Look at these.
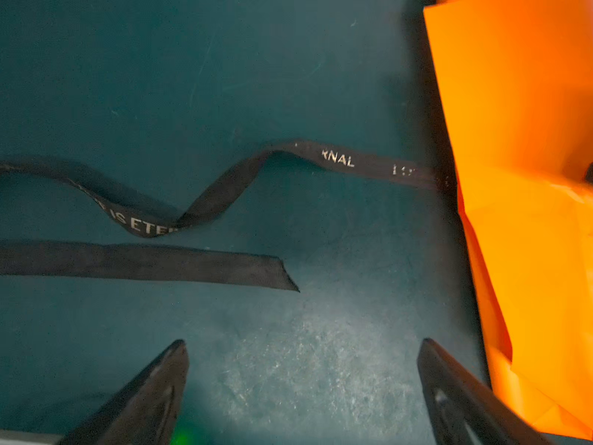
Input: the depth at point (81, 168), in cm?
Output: 21.3
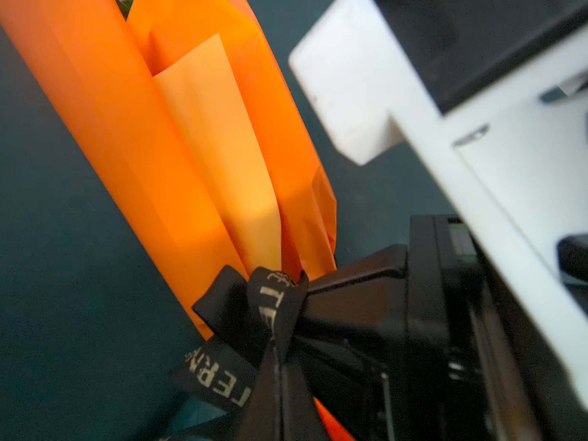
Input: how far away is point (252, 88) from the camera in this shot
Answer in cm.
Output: 14.7
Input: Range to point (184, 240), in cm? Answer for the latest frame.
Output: 12.8
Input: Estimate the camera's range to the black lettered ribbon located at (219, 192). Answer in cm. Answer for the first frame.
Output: 22.3
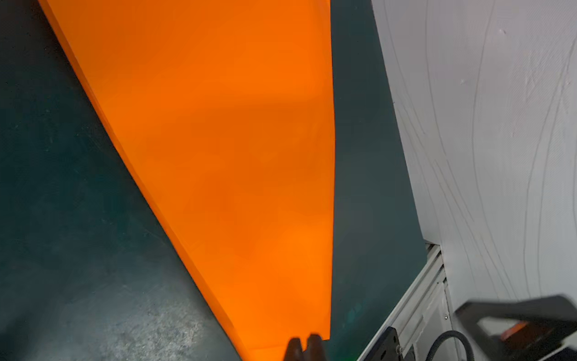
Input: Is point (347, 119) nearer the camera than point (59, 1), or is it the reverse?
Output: point (59, 1)
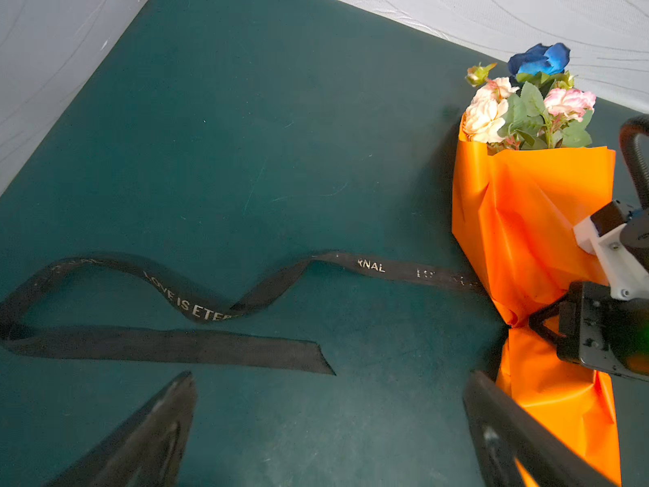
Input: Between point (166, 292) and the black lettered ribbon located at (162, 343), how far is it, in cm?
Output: 4.3
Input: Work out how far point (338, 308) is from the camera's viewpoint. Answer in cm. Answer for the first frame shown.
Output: 22.4
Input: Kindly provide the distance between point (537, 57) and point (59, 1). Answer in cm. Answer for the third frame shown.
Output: 50.6
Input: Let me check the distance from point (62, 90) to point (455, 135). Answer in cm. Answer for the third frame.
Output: 50.8
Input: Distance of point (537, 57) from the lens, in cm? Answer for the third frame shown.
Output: 38.5
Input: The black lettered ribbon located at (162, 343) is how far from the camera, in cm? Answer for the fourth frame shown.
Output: 25.2
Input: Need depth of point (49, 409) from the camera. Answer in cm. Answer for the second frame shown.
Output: 12.8
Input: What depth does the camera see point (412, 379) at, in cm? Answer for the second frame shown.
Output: 6.6
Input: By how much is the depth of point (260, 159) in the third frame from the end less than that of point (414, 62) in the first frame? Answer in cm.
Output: 12.0
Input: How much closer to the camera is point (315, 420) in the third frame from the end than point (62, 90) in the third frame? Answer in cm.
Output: 15.5
